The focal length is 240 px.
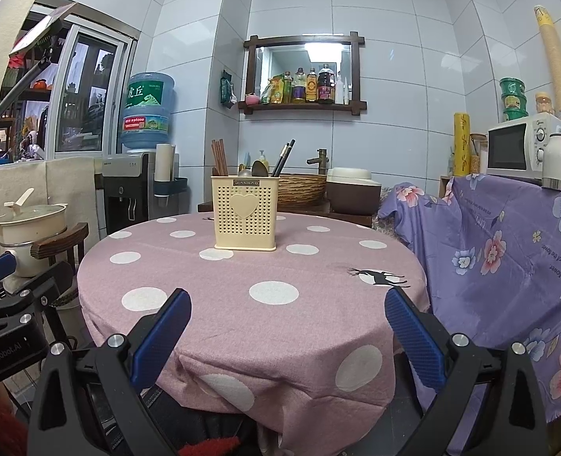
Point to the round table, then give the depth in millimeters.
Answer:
(192, 265), 417 millimeters

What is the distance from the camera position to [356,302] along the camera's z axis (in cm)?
31.0

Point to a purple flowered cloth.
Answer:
(515, 253)

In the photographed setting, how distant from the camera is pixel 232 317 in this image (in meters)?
0.27

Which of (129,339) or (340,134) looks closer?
(129,339)

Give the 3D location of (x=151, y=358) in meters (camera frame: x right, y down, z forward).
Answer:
(-0.046, 0.047, 0.068)

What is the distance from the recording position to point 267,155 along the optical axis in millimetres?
1443

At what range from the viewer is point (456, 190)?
98.6 cm

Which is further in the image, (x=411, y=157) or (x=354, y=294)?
(x=411, y=157)

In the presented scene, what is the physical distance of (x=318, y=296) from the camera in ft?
1.08

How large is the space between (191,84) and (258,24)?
758 mm

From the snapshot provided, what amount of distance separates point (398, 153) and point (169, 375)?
4.763 ft

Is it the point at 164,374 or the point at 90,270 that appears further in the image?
the point at 90,270

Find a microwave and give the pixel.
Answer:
(519, 149)

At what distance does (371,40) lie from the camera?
1099 mm

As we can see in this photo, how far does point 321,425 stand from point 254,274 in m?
0.26

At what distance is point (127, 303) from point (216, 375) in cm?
16.5

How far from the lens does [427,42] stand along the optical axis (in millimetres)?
997

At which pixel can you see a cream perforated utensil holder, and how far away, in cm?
(245, 213), 49.0 cm

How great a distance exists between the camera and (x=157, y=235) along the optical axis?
579 millimetres

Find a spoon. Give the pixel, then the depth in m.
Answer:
[259, 168], 0.514 m

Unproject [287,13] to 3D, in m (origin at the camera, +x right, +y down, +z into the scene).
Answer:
(0.035, -1.457, 1.168)
